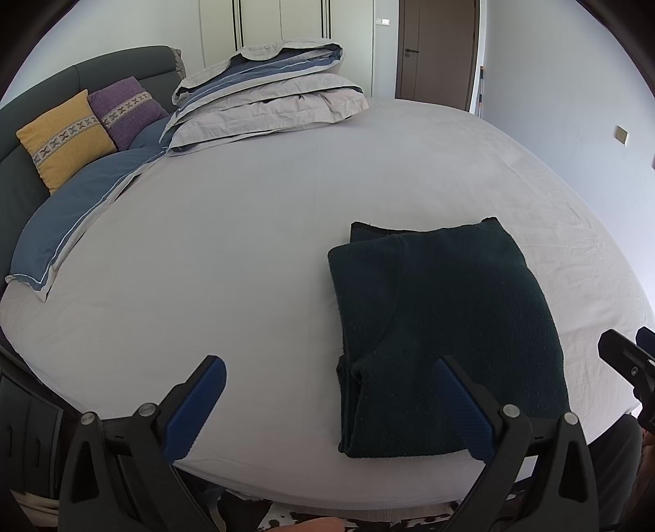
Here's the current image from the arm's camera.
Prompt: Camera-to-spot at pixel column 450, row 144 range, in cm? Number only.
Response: 60.4

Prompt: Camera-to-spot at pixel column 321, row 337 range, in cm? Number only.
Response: 23.3

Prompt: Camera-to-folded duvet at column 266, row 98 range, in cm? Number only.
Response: 64.0

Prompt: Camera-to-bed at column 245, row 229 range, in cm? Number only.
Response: 35.0

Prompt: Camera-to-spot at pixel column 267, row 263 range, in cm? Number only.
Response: 29.9

